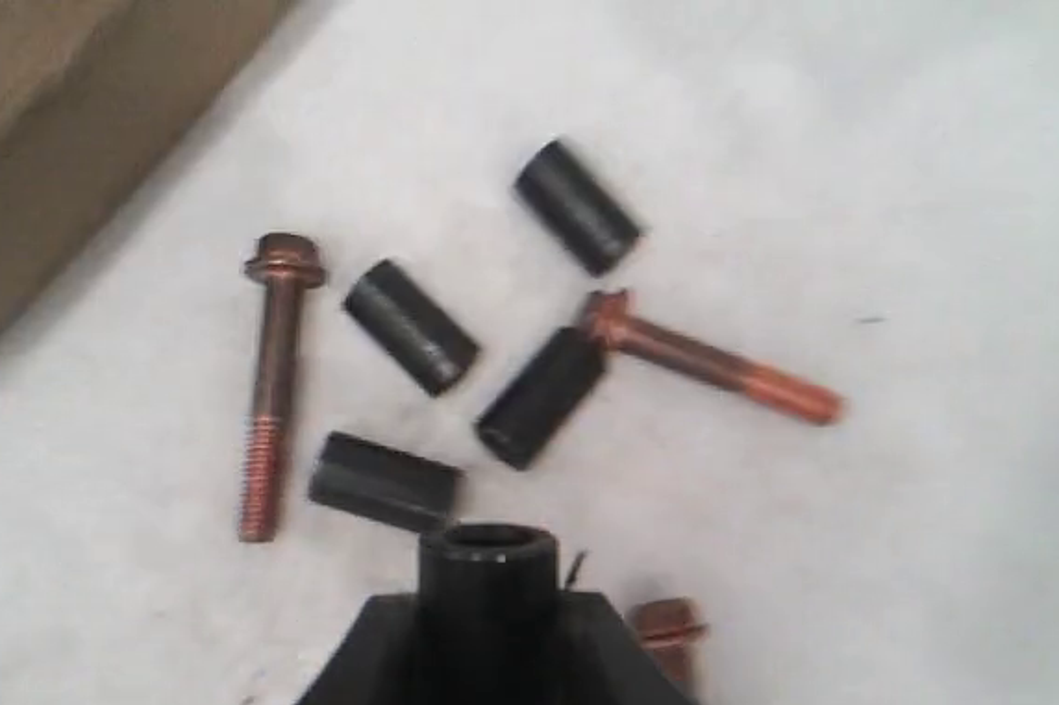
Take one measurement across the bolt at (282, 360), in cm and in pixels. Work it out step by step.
Physical size ≈ 6.8 cm
Edges: (280, 493), (285, 234)
Apparent size = √((285 - 280)² + (493 - 234)²) = 259 px
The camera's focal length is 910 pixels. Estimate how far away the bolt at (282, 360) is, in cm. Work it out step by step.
Distance = focal length · physical size / apparent size = 910 · 6.8 / 259 = 23.9 cm
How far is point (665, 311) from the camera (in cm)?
25.9
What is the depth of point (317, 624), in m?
0.238
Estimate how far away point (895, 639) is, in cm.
24.7
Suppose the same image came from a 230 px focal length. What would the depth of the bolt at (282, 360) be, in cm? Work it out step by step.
Distance = focal length · physical size / apparent size = 230 · 6.8 / 259 = 6.0 cm
